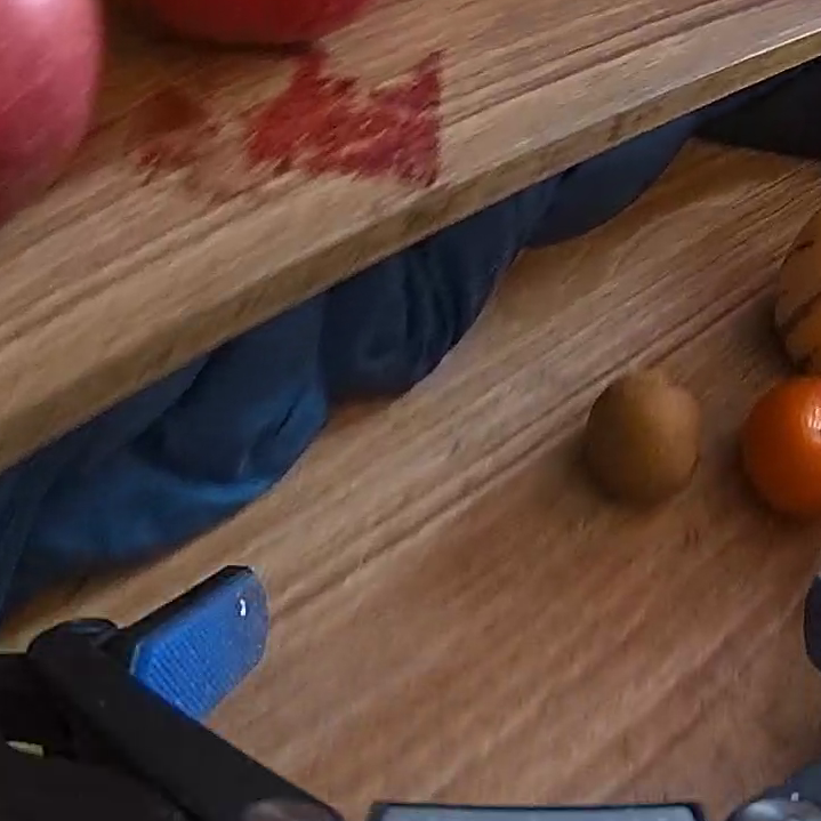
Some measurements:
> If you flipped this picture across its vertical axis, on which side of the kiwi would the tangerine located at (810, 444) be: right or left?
Left.
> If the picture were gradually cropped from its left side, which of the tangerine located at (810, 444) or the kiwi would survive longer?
The tangerine.
